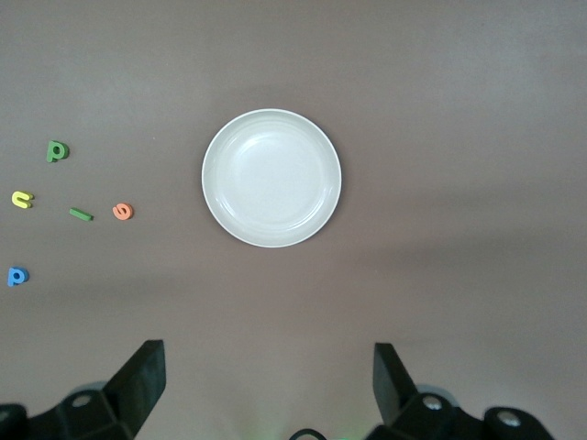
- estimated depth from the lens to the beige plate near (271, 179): 52.1 centimetres
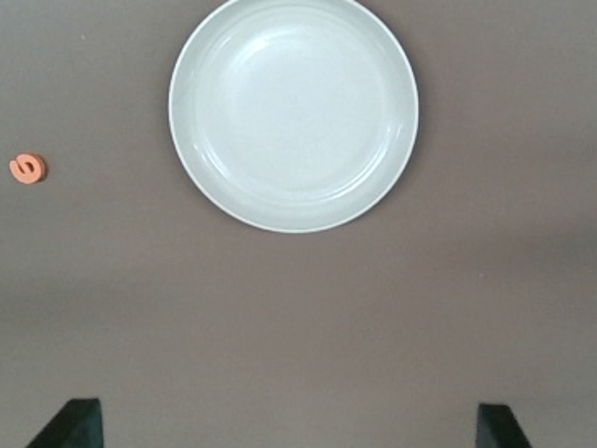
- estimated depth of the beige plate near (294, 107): 51.6 centimetres
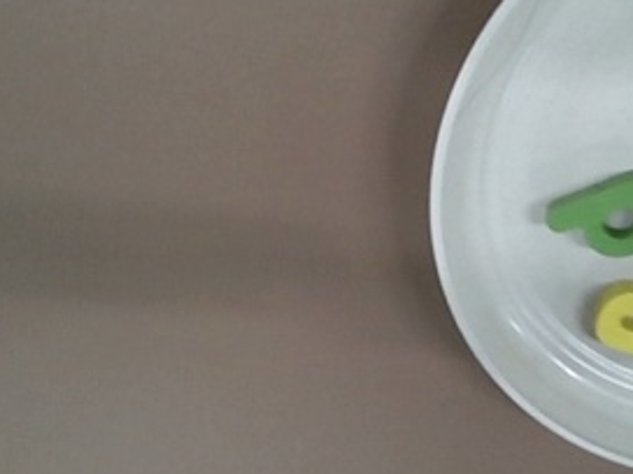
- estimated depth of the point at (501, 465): 31.8 centimetres
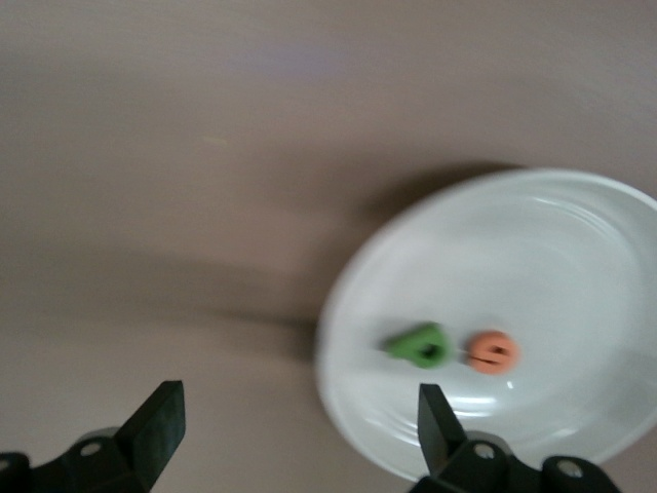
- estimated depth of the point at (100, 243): 20.2 centimetres
